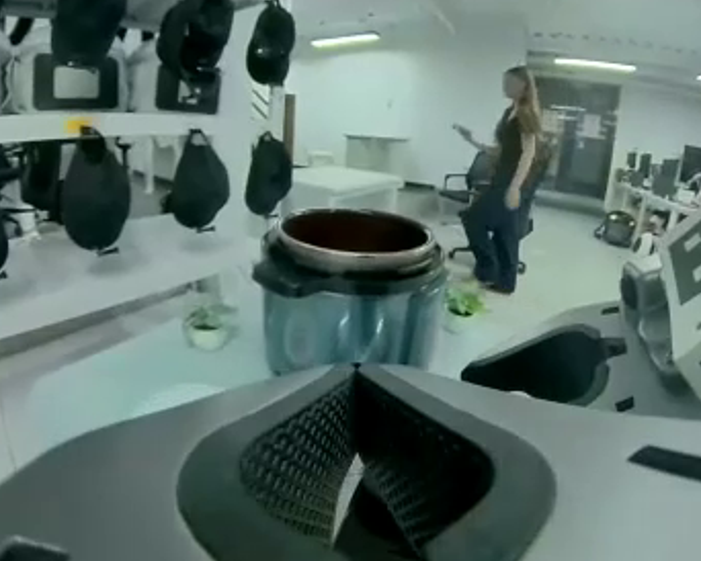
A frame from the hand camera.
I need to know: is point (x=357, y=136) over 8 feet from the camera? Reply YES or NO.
YES

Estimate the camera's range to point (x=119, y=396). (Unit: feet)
approximately 1.2 feet

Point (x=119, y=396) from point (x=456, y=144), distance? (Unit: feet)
approximately 13.9 feet

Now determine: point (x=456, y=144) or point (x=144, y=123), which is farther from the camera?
point (x=456, y=144)

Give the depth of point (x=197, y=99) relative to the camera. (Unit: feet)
approximately 2.7 feet

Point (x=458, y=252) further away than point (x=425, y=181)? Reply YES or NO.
NO

